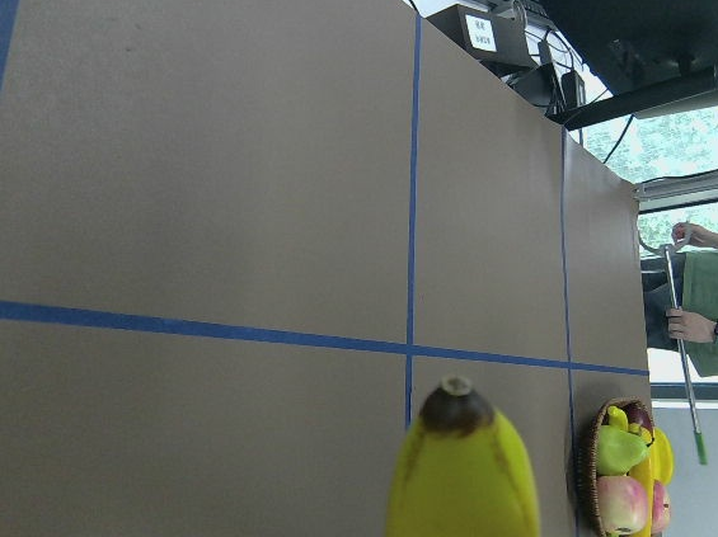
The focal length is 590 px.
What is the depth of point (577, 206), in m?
1.022
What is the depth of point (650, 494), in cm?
87.6
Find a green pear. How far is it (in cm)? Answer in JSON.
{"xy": [619, 451], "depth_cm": 85.3}
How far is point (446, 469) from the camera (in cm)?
11.9
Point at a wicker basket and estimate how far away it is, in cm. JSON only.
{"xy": [586, 480], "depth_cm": 84.5}
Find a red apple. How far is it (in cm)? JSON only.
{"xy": [623, 495], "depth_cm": 82.4}
